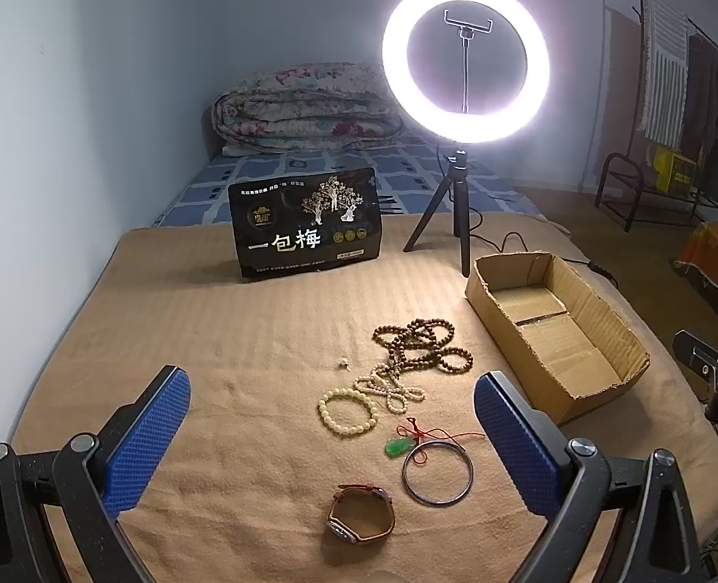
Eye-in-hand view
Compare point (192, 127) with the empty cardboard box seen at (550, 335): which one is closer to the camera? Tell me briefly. Pretty sure it's the empty cardboard box seen at (550, 335).
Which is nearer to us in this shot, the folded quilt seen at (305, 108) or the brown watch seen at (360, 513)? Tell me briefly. The brown watch, I think.
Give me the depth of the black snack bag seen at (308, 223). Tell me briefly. 51.9 cm.
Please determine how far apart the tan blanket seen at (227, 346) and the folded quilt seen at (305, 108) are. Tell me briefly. My estimate is 97.5 cm.
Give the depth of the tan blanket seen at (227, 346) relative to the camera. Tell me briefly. That's 41.2 cm.
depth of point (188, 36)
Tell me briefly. That's 78.2 cm.
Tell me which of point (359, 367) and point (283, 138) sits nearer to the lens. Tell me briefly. Pretty sure it's point (359, 367).
